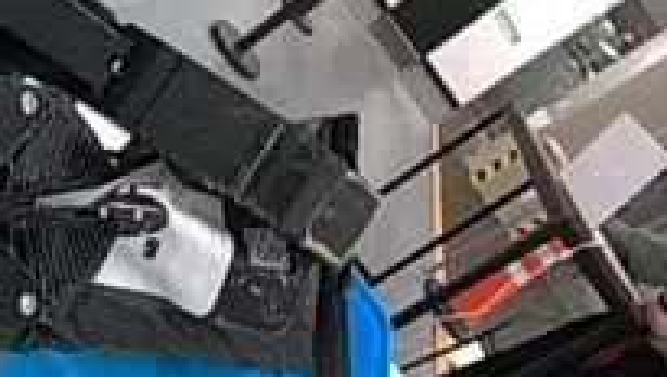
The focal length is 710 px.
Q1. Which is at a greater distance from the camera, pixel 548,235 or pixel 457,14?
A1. Pixel 457,14.

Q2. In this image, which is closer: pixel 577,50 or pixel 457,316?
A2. Pixel 457,316.

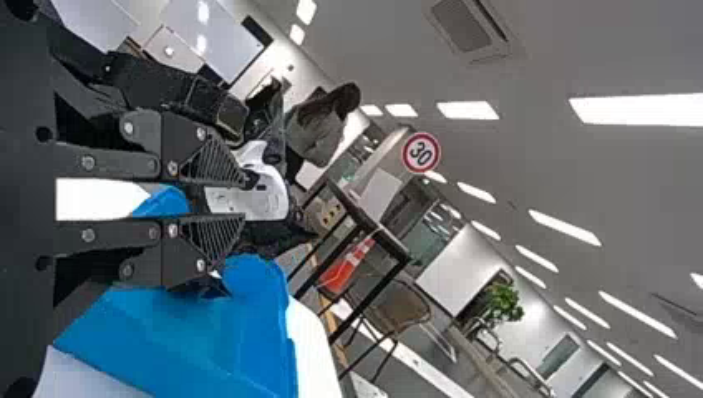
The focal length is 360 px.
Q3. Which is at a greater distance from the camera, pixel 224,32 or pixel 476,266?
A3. Pixel 476,266.

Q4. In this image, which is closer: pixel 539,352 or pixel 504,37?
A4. Pixel 504,37.

